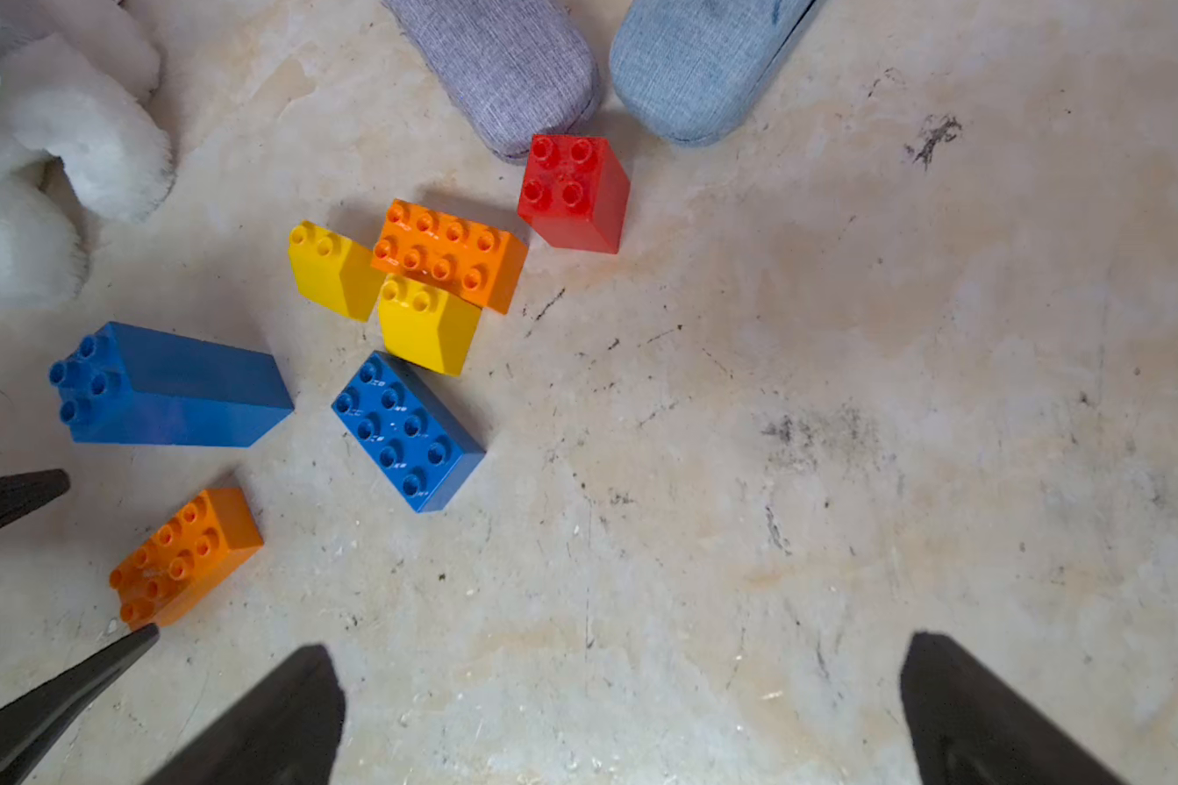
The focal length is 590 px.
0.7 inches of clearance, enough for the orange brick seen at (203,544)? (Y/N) N
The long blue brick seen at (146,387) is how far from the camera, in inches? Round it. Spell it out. Nine inches
